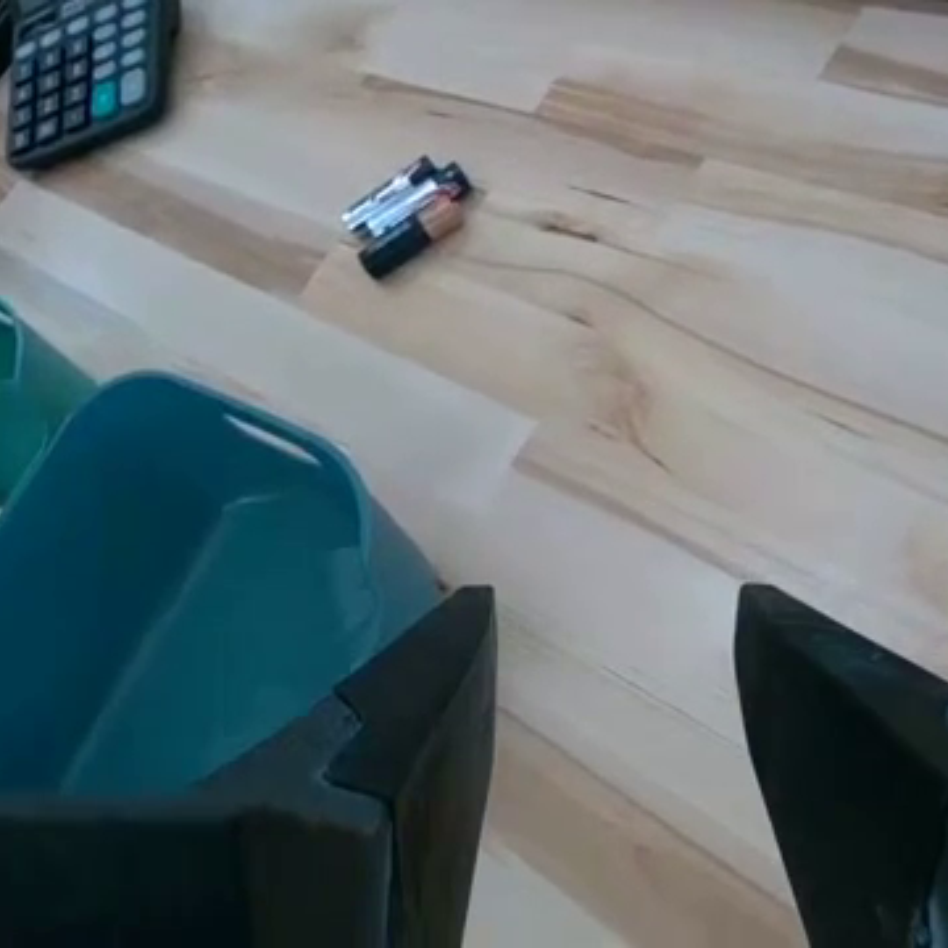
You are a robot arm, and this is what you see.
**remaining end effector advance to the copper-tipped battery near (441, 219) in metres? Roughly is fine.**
roughly 0.31 meters

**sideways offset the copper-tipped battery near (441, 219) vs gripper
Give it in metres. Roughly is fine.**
0.05 meters left

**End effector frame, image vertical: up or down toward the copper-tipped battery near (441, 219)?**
up

